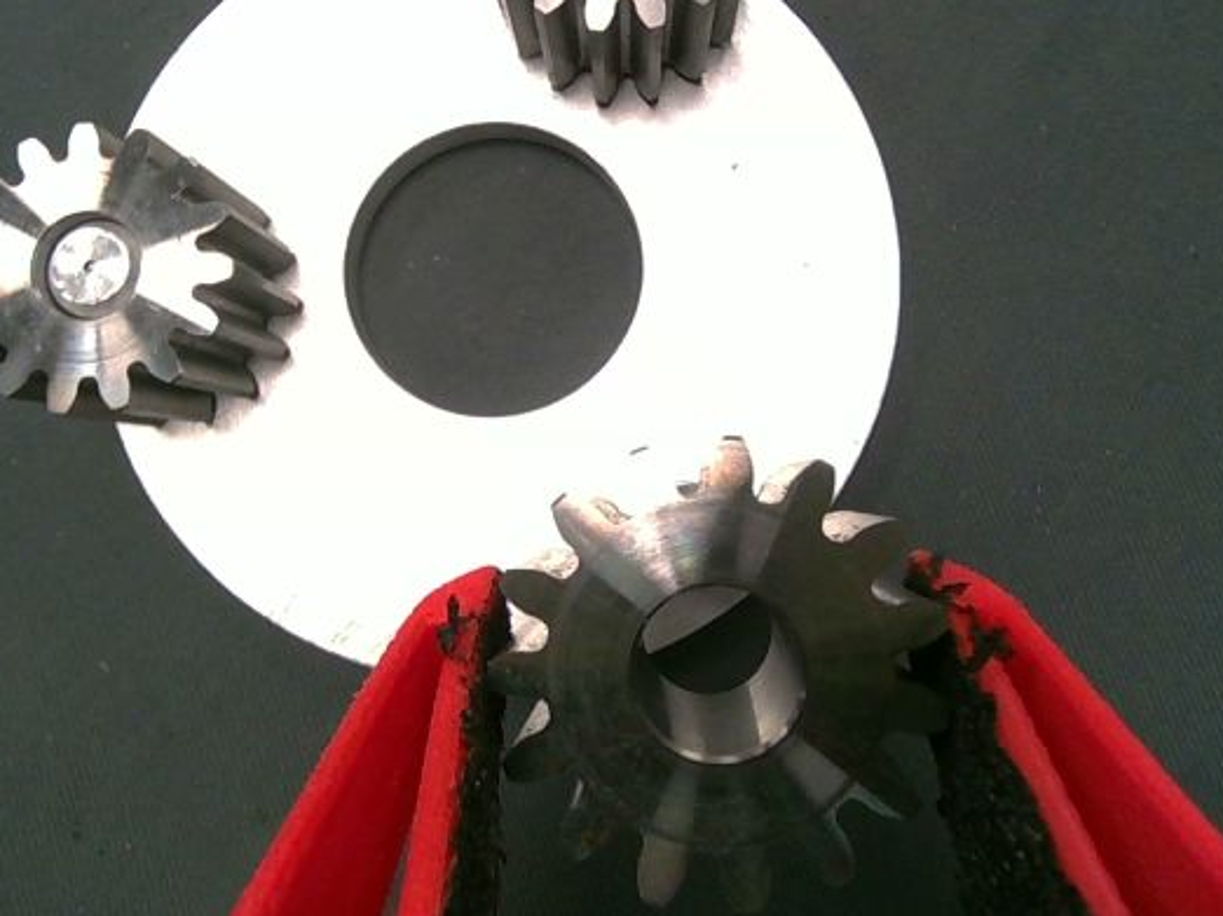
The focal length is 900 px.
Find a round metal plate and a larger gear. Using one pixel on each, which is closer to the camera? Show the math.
Round metal plate: at (340, 495), depth ≈ 15.4 cm
Larger gear: at (736, 764), depth ≈ 7.9 cm
Comparison: 7.9 < 15.4
Closer: larger gear
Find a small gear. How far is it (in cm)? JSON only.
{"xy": [120, 284], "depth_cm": 13.3}
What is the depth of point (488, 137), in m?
0.17
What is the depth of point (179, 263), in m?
0.13
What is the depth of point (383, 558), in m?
0.15
